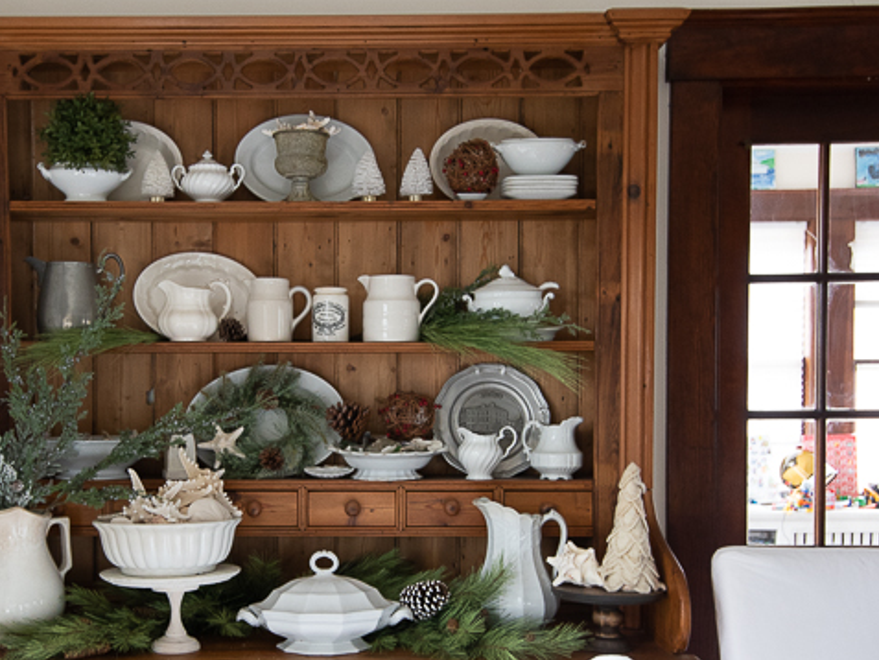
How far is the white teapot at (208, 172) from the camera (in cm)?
239.6
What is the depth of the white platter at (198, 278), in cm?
255.5
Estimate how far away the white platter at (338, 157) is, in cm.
252.5
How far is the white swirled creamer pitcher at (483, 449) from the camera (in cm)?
239.6
